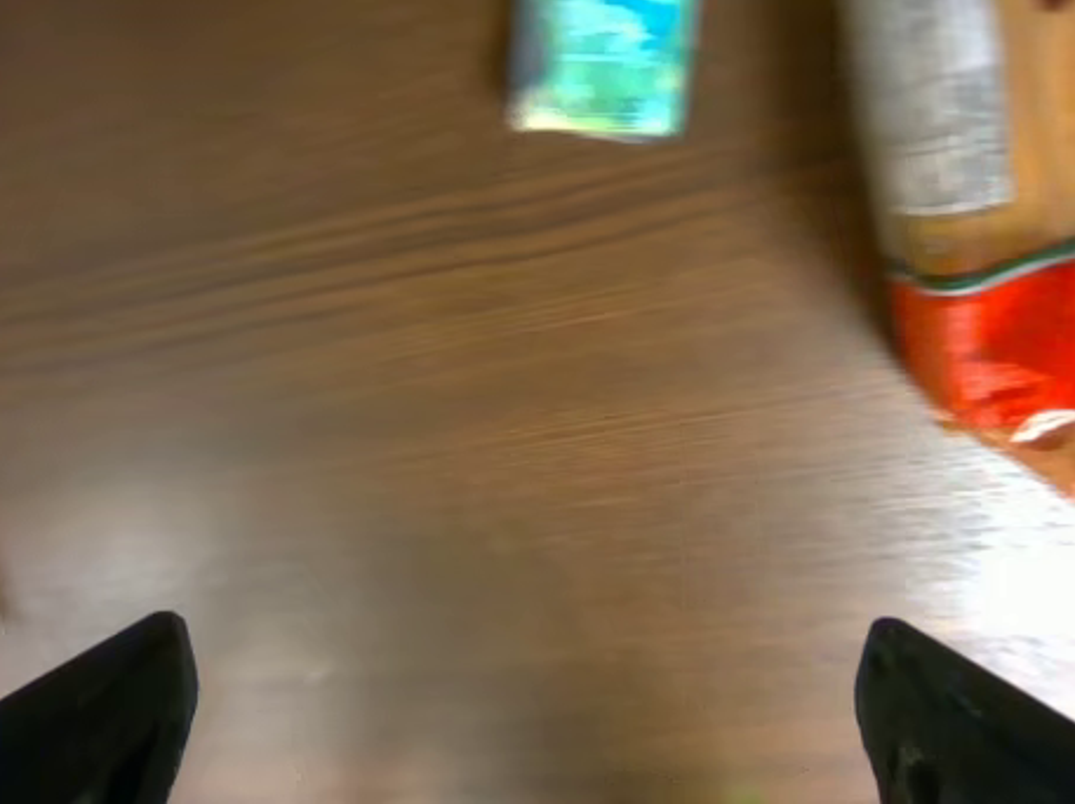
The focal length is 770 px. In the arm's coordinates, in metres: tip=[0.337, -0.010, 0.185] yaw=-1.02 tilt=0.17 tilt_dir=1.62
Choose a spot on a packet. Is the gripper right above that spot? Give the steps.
Packet: at (977, 29)
Going straight down, the gripper lands at: (606, 293)
Error right in the picture: about 0.087 m
Error up in the picture: about 0.082 m
Picture right, in the arm's axes = (cos(yaw), sin(yaw)) = (cos(-1.02), sin(-1.02)) = (0.523, -0.852)
Picture up, in the arm's axes = (-sin(yaw), cos(yaw)) = (0.852, 0.523)
Move = error right * picture right + error up * picture up = 0.087 * (0.523, -0.852) + 0.082 * (0.852, 0.523) = (0.115, -0.031) m
New position = tip + move = (0.337, -0.010) + (0.115, -0.031) = (0.452, -0.041) m
Distance to move = sqrt(0.115^2 + (-0.031)^2) = 0.119 m
Lined up (within 0.02 m)? 0.119 >= 0.02, so no
